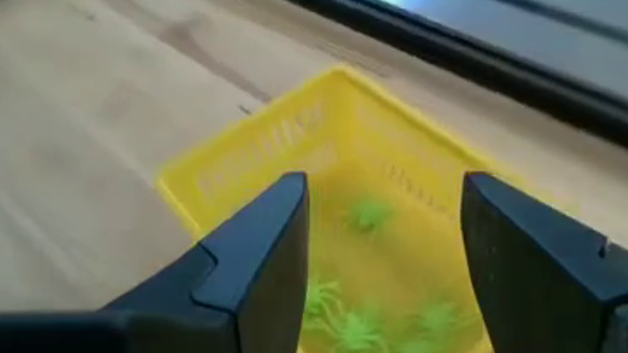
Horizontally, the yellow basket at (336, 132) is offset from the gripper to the left.
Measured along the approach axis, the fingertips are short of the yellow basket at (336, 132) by 186 millimeters.
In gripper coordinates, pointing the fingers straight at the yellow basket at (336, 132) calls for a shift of 15 millimeters to the left and 69 millimeters down.
